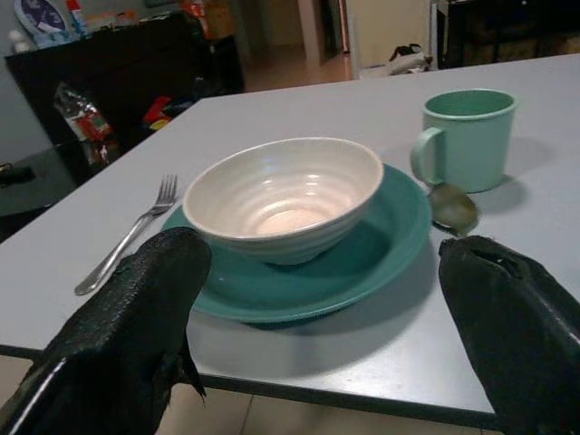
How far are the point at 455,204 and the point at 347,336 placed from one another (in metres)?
0.16

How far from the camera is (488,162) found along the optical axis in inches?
12.97

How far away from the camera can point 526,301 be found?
2.59 inches

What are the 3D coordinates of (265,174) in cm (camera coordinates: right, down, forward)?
(-2.6, -4.0, 34.3)

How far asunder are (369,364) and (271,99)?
2.068ft

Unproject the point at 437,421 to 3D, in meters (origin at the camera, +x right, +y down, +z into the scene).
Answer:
(0.080, 0.113, 0.203)

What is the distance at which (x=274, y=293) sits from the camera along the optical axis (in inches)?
10.70

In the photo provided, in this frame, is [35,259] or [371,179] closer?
[371,179]

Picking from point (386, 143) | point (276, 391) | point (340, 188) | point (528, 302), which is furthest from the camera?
point (386, 143)

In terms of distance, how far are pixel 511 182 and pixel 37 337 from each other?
0.44 m

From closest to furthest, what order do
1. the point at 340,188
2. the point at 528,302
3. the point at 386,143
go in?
the point at 528,302
the point at 340,188
the point at 386,143

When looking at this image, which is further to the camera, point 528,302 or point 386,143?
point 386,143

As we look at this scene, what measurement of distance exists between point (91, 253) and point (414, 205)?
32.3 cm

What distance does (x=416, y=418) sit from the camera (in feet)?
0.68

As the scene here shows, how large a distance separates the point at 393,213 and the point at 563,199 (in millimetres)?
153

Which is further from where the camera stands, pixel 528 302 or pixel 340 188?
pixel 340 188

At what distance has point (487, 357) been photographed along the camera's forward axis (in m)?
0.08

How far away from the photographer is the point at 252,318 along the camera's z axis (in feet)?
0.76

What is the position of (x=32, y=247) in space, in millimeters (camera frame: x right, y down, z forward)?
(-296, 34, 417)

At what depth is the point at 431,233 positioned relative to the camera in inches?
12.14

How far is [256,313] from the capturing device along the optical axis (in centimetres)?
24.0

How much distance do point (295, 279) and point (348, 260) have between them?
1.74 inches

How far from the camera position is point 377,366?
223mm
